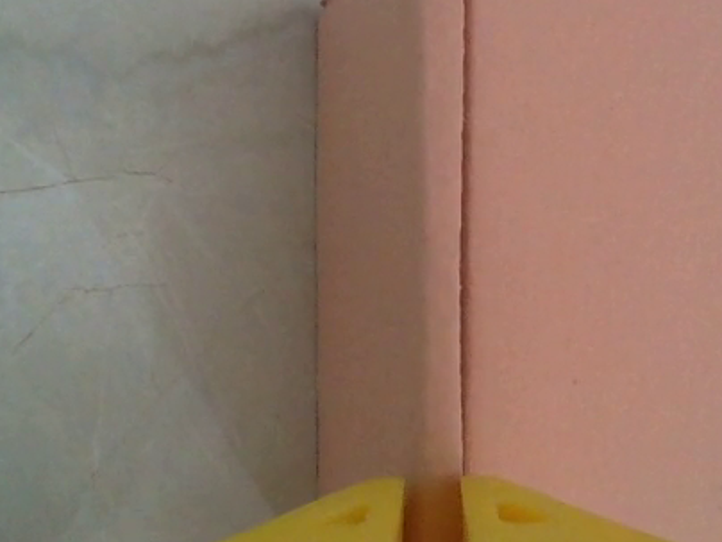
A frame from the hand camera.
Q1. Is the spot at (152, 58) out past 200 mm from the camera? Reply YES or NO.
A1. NO

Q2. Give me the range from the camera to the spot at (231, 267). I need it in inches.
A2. roughly 4.4 in

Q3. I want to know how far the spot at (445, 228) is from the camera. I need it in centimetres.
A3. roughly 8.9 cm

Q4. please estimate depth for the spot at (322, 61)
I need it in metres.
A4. roughly 0.117 m

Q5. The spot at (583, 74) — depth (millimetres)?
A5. roughly 97 mm

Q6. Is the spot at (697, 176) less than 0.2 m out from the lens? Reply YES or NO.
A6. YES

